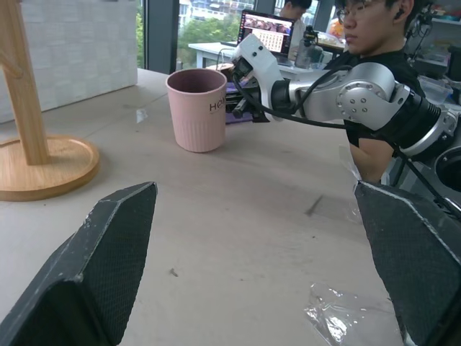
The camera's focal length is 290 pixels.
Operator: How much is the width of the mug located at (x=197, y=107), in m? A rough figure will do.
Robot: 0.07 m
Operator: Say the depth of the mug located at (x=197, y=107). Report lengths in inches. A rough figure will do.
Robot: 14 in
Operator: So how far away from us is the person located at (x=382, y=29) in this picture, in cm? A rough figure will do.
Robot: 75 cm
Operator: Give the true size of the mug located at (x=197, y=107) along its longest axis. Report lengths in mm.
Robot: 120 mm
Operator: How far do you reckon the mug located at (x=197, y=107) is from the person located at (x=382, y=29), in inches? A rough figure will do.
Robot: 26 in
